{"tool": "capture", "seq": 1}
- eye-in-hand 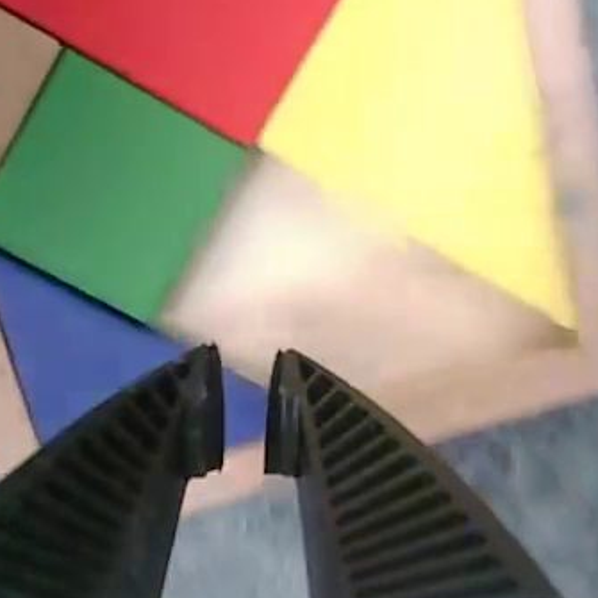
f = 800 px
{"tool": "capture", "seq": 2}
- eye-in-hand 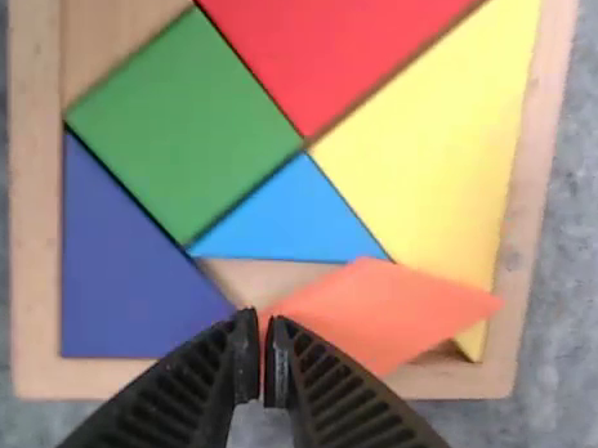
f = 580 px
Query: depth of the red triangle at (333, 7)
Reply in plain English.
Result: Roughly 12 centimeters from the viewpoint.
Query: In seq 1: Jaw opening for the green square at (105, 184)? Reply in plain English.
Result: That'd be about 4 centimeters.
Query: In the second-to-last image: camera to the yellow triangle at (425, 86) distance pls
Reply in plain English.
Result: Looks like 14 centimeters.
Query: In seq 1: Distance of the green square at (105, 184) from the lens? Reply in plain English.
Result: Depth: 14 centimeters.
